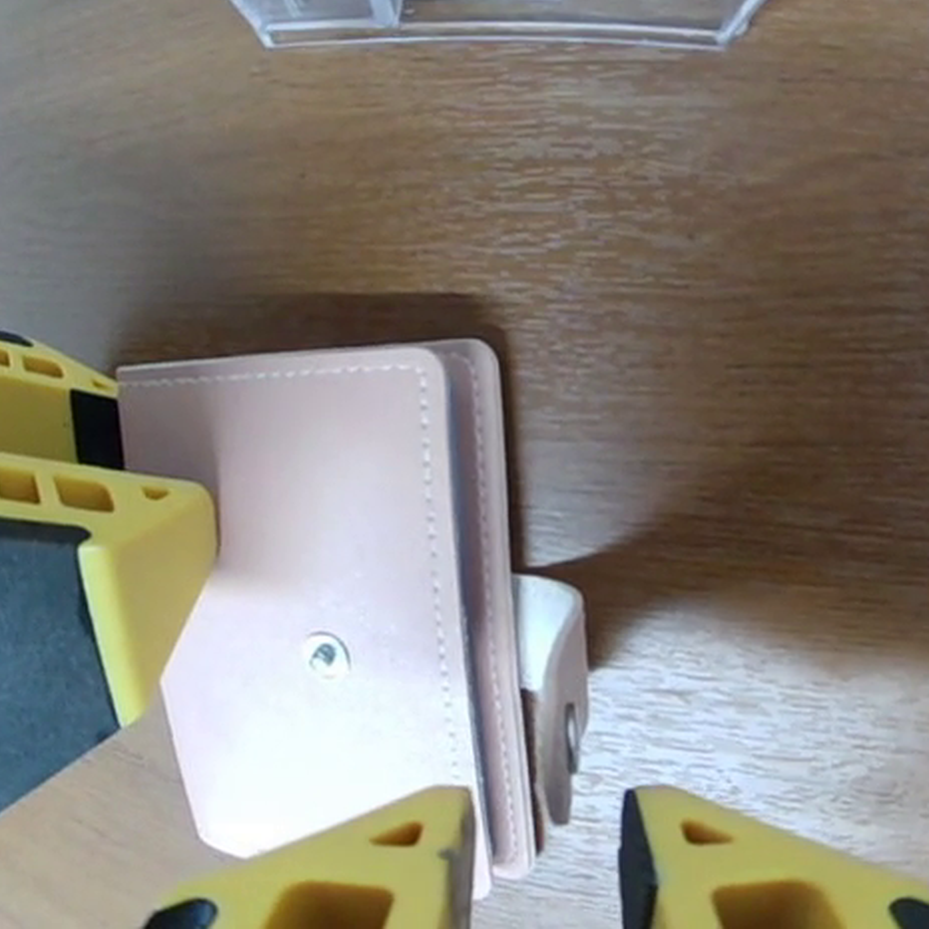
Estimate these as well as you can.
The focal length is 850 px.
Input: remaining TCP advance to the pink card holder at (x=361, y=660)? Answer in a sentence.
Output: The along-axis distance from the fingertips to the pink card holder at (x=361, y=660) works out to 0.039 m.
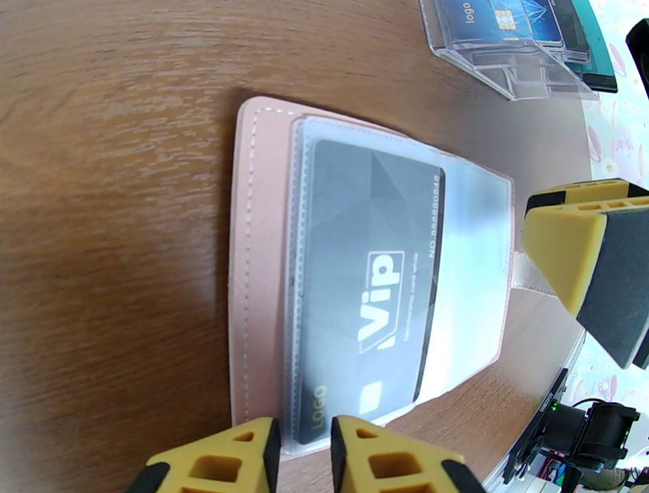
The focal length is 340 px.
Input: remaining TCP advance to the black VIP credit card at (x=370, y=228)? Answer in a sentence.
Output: The along-axis distance from the fingertips to the black VIP credit card at (x=370, y=228) works out to 0.030 m.
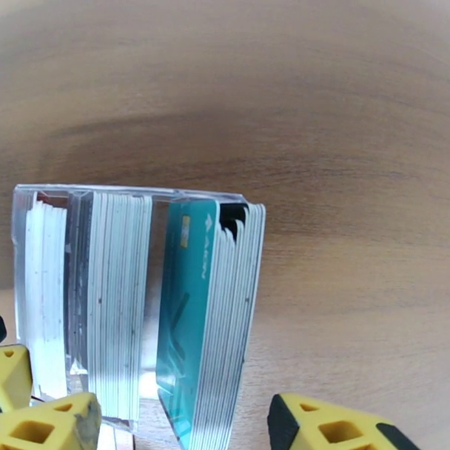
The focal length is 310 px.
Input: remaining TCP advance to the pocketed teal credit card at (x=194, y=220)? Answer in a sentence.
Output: The along-axis distance from the fingertips to the pocketed teal credit card at (x=194, y=220) works out to 0.040 m.
